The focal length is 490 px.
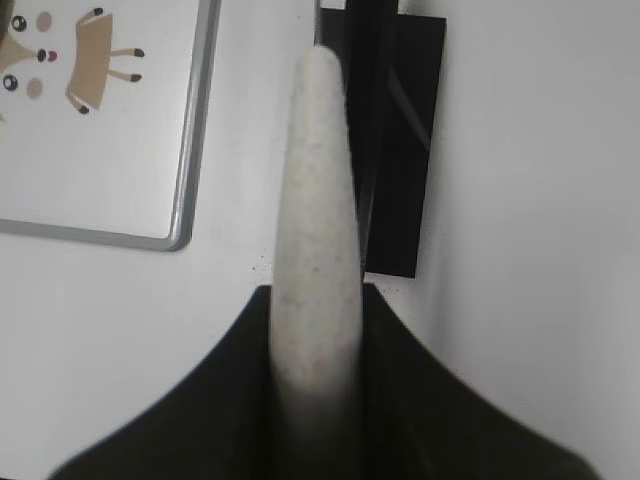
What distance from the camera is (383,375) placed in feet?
0.261

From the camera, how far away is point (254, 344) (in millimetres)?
89

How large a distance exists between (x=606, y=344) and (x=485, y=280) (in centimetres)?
7.4

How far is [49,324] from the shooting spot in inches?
12.20

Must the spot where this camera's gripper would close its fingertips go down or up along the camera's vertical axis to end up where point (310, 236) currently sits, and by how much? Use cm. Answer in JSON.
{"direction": "up", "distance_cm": 2.3}

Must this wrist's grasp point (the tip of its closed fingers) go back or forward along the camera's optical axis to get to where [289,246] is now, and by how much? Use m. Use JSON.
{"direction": "back", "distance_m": 0.026}

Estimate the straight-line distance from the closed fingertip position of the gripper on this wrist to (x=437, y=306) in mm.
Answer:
183

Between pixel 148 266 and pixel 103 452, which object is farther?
pixel 148 266

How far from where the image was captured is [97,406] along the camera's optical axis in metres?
0.306

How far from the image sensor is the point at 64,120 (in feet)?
1.012

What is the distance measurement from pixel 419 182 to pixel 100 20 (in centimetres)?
22.1

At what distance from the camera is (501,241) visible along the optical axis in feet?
0.941

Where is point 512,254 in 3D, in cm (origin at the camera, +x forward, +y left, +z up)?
(28.6, -11.0, -1.9)

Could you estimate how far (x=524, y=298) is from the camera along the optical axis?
284 mm

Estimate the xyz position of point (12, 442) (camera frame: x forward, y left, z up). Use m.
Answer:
(0.309, 0.194, -0.139)

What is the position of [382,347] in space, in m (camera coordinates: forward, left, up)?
(0.087, -0.011, -0.022)

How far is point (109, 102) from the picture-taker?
306 mm

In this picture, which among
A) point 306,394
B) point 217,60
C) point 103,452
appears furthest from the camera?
point 217,60

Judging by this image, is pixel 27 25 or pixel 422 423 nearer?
pixel 422 423

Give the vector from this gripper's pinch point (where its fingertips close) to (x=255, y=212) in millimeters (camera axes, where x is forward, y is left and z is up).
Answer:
(180, 40, 31)

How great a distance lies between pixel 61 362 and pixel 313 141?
0.282 m

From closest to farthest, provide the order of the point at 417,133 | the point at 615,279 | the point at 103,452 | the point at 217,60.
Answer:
the point at 103,452
the point at 417,133
the point at 615,279
the point at 217,60

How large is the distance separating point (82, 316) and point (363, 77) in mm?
240

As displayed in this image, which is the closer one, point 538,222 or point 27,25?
point 538,222

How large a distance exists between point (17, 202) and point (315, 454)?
0.299 metres

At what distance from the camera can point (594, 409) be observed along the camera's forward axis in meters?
0.279

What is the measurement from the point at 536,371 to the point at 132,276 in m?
0.247
